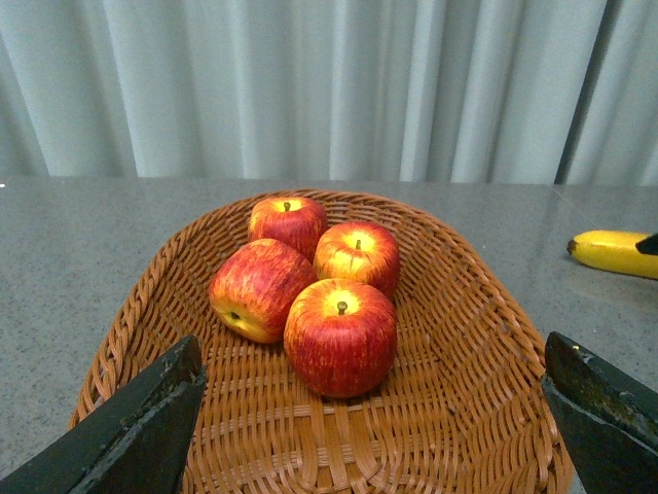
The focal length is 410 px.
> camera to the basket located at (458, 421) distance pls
About 23.9 centimetres
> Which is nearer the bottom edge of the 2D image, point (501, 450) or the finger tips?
Point (501, 450)
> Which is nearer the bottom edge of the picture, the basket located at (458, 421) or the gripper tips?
The basket located at (458, 421)
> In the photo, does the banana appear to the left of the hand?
No
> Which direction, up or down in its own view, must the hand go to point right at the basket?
Down
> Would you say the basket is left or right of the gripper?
Right
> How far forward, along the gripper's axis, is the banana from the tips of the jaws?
About 27.0 centimetres
